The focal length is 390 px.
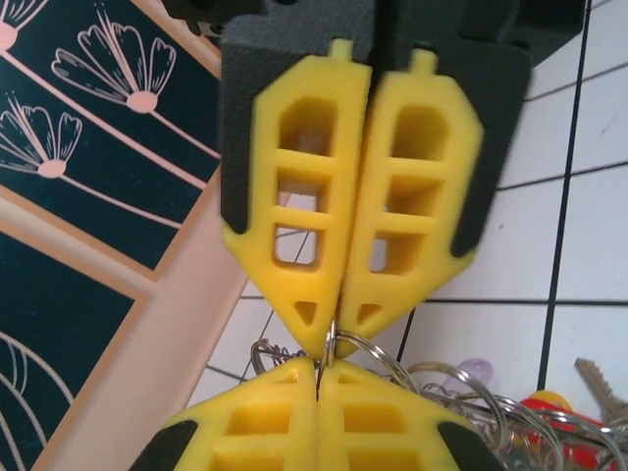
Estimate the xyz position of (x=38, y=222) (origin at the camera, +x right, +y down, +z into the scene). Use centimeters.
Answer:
(-31.7, -1.8, 44.6)

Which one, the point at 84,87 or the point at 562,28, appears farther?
the point at 84,87

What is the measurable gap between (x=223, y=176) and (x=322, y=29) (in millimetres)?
31

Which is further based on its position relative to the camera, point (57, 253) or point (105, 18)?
point (105, 18)

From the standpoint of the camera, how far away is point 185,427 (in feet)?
0.205

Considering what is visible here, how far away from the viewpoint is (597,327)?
8.14 inches

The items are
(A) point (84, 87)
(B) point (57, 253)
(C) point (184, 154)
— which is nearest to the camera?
(B) point (57, 253)

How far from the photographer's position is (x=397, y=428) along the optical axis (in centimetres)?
7.1

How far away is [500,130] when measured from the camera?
0.237 feet

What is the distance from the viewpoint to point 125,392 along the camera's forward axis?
480mm

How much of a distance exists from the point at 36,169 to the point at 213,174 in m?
0.221

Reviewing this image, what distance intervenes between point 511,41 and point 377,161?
0.032 m

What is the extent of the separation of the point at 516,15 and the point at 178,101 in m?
0.573

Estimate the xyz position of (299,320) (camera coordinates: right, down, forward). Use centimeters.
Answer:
(-0.3, 1.8, 8.5)

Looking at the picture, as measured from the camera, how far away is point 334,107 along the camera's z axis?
7.0 cm

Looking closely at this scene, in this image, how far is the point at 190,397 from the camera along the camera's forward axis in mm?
486

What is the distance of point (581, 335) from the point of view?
0.210 meters

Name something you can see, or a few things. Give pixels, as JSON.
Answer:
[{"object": "keys", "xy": [549, 404]}]
